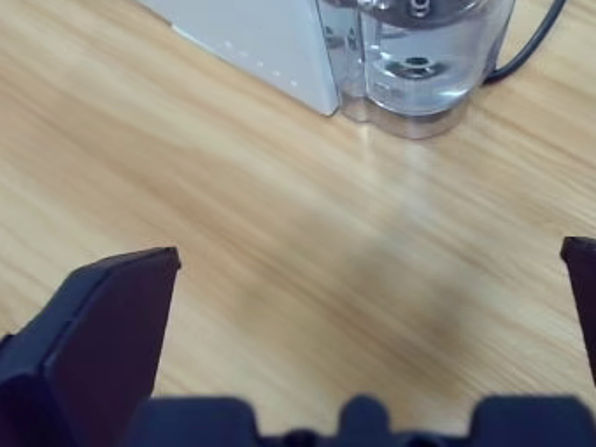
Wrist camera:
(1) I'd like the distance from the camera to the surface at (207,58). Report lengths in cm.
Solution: 34.6 cm
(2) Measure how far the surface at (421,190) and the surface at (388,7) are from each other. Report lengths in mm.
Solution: 107 mm
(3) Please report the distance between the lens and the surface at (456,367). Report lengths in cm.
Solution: 25.2 cm
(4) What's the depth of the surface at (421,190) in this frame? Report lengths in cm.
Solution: 29.0 cm
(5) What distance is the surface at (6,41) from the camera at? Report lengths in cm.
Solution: 38.0 cm
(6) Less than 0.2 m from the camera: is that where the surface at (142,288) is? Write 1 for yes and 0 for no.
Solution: 1
